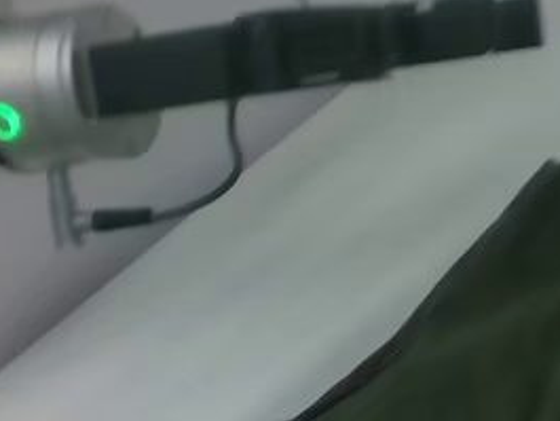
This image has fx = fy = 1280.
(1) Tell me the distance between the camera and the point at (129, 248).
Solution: It's roughly 86.2 cm from the lens.
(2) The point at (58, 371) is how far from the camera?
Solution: Roughly 76.6 cm.
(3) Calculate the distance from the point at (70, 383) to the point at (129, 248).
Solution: I get 14.7 cm.
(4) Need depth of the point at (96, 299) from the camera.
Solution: Approximately 83.1 cm.
